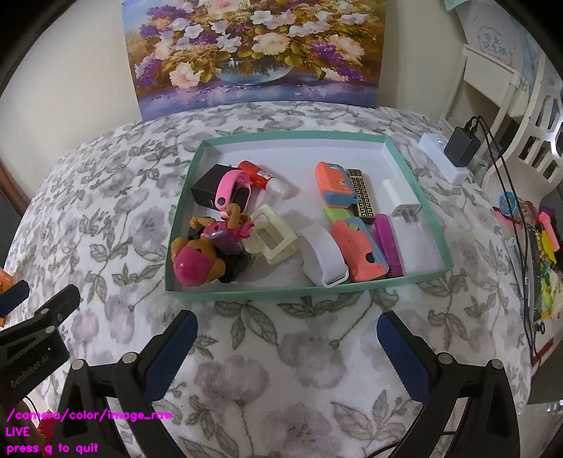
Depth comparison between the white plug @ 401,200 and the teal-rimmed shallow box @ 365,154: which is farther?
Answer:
the teal-rimmed shallow box
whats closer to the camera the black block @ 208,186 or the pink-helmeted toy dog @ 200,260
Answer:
the pink-helmeted toy dog
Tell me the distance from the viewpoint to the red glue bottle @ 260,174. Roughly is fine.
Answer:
~25 cm
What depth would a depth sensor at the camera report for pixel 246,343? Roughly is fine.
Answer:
~18 cm
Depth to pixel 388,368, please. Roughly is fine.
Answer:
~16 cm
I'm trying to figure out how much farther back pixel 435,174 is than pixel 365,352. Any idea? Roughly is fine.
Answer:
~12 cm
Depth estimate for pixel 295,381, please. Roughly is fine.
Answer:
~16 cm
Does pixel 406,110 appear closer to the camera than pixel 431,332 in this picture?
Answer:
no
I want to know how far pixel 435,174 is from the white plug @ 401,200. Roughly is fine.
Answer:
~16 cm
